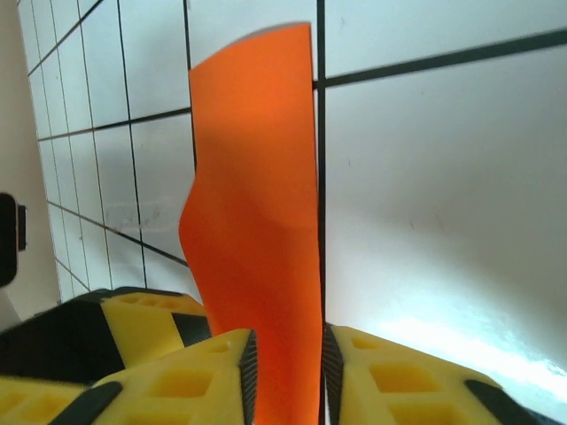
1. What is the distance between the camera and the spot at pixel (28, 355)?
150 mm
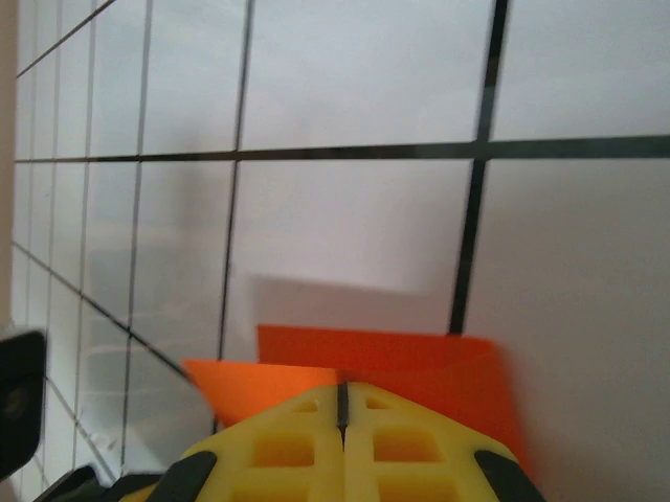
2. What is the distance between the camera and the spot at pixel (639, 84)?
72 mm
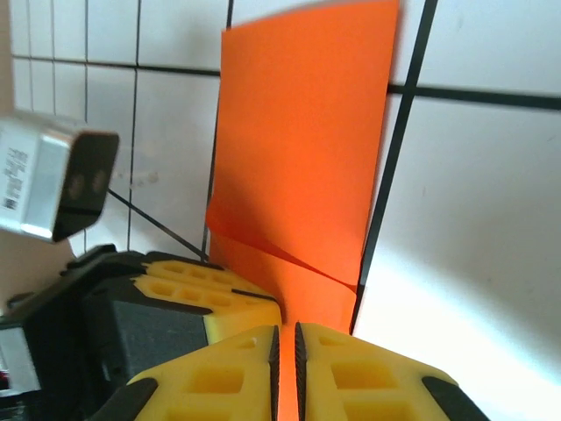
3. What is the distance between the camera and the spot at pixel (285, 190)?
153 mm
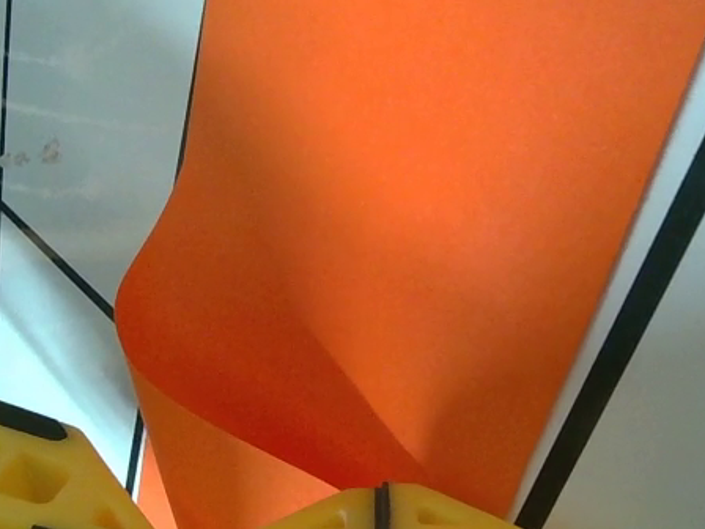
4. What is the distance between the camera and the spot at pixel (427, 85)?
95 mm
